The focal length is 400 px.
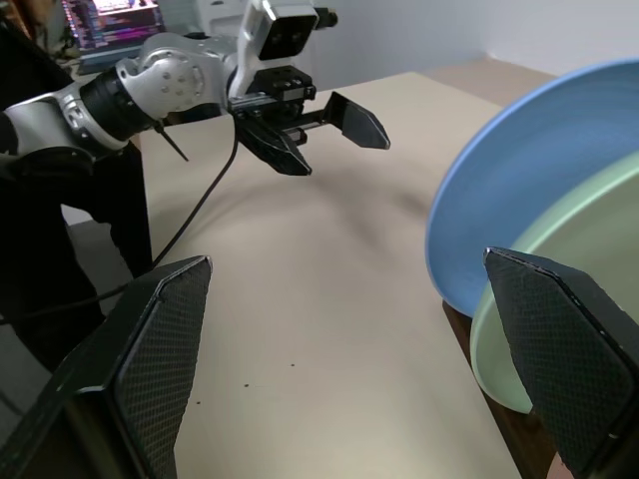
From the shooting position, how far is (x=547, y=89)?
6.76 inches

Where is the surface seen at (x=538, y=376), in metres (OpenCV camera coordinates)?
(0.046, 0.028, 0.079)

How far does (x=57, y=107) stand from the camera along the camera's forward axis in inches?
13.70

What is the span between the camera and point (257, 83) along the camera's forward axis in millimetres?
307

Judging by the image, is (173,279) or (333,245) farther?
(333,245)

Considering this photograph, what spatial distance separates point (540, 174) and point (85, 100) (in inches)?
14.27

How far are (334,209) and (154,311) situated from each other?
1.223 ft

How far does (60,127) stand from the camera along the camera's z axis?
34.7cm

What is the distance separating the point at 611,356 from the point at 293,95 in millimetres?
294

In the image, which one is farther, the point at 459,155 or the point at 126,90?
the point at 126,90

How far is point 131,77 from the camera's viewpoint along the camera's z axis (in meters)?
0.332

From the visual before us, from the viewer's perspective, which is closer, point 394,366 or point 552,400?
point 552,400

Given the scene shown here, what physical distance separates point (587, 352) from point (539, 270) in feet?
0.063

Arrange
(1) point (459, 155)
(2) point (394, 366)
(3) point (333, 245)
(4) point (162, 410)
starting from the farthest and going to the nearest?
(3) point (333, 245) > (2) point (394, 366) > (1) point (459, 155) > (4) point (162, 410)

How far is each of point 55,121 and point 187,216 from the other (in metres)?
0.159

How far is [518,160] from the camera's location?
19.8 cm

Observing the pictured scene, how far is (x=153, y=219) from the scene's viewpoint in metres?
0.461

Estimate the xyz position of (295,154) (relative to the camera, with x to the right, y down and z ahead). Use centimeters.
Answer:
(-1.3, -5.9, 27.5)

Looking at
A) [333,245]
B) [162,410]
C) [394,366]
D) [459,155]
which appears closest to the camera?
[162,410]

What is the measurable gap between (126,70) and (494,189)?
1.019ft

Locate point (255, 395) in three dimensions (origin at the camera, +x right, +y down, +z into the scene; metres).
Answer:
(-0.040, 0.110, 0.272)

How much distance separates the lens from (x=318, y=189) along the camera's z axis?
46.8 cm

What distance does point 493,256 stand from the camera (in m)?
0.100
